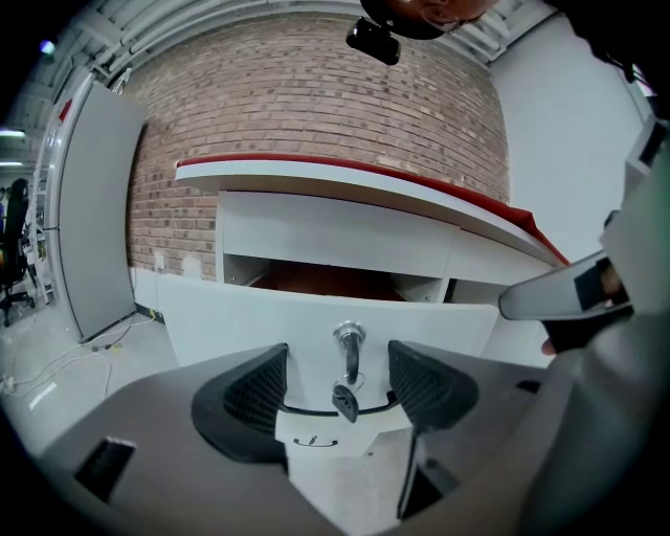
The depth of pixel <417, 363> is 6 cm.
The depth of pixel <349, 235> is 18 cm.
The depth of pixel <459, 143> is 65 cm.
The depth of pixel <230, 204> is 16 cm.
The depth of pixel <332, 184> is 12 cm.
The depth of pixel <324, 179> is 11 cm.
